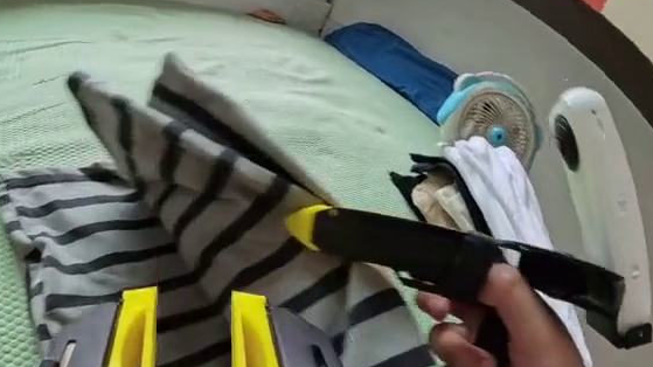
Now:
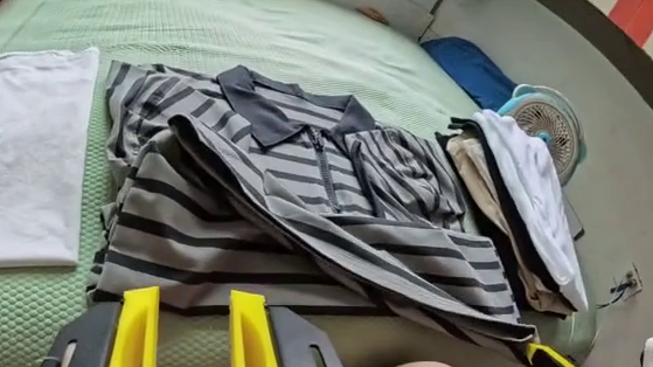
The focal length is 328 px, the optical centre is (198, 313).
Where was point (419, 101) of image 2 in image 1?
[353, 124]
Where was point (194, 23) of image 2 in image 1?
[49, 96]
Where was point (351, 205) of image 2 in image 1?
out of view
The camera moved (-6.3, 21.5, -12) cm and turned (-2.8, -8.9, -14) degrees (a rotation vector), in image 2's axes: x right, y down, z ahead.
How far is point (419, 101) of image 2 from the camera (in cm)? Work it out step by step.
Same point in image 1: (353, 124)
Lens distortion: too large to triangulate
Depth ≈ 61.1 cm
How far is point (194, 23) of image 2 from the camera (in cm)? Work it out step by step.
Same point in image 1: (49, 96)
Lens distortion: too large to triangulate
Depth ≈ 51.3 cm
